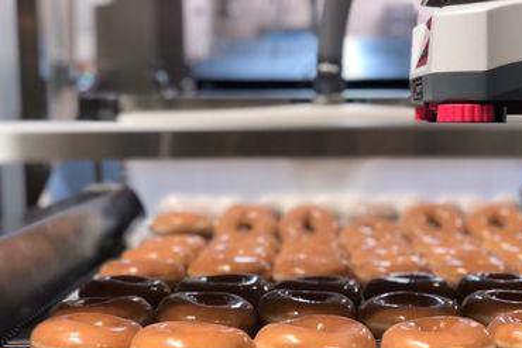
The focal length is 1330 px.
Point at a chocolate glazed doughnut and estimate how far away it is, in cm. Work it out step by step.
Location: (208, 309)
Edges: (160, 305), (254, 313)
Size in pixels = √((254 − 160)² + (313 − 305)²) = 94 px
Physical size ≈ 8.0 cm
Distance from the camera = focal length × physical size / size in pixels = 1330 × 8.0 / 94 = 113.2 cm
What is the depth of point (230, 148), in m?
0.921
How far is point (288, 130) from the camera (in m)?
0.912
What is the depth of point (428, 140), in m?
0.919
